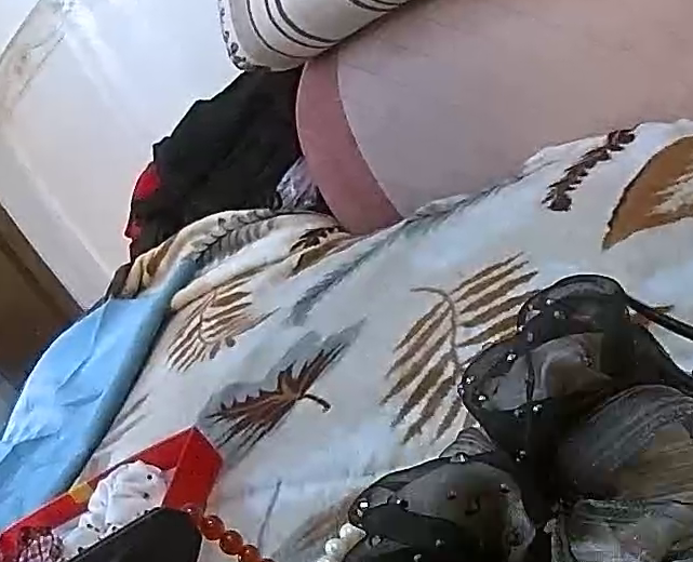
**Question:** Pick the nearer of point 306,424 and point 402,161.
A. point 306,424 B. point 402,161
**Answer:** A.

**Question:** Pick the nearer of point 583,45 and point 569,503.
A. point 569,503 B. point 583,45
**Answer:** A.

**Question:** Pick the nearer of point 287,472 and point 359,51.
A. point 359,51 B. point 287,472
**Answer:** B.

